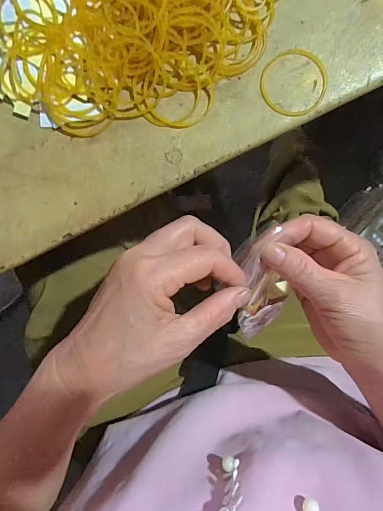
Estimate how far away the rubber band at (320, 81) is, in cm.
25.7
